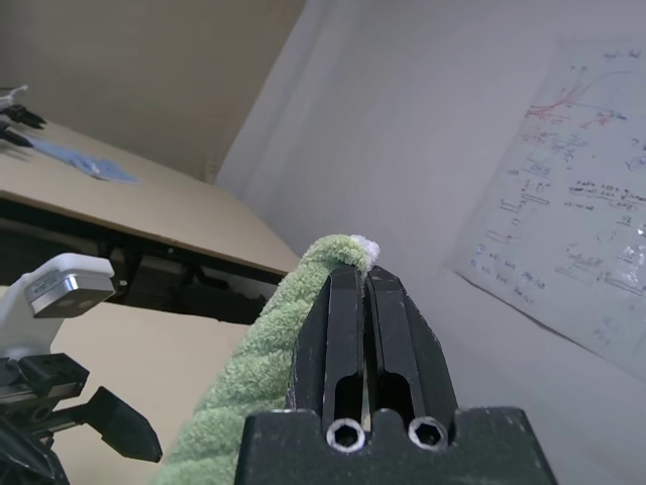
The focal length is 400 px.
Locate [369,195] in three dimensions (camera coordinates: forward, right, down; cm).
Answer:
(181.1, 23.4, -21.3)

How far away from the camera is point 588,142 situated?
118.3 centimetres

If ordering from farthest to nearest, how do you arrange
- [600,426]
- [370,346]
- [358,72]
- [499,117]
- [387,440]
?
1. [358,72]
2. [499,117]
3. [600,426]
4. [370,346]
5. [387,440]

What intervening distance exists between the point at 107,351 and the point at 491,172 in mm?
1299

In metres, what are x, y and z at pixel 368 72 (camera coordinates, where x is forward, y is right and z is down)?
(2.031, 0.259, -0.873)

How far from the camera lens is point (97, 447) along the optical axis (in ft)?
1.414

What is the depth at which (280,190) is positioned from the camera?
2.354m

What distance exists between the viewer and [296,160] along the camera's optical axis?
230.6 centimetres

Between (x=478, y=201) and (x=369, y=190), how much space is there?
0.537 m

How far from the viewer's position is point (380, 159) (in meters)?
1.818

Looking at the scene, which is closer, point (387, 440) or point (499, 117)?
point (387, 440)

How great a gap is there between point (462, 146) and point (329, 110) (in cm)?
91.1

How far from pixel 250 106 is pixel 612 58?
1855 mm

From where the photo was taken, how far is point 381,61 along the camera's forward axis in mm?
1979

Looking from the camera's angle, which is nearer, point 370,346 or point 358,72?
point 370,346

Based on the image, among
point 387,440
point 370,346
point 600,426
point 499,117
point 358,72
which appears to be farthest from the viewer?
point 358,72

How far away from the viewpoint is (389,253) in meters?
1.649

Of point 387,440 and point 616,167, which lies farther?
point 616,167

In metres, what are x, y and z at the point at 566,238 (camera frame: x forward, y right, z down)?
(1.162, 0.732, -0.010)

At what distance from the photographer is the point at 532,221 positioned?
1249 mm

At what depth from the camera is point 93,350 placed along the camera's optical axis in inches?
22.49

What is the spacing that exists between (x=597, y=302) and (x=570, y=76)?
0.732 metres

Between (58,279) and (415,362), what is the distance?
0.971 feet
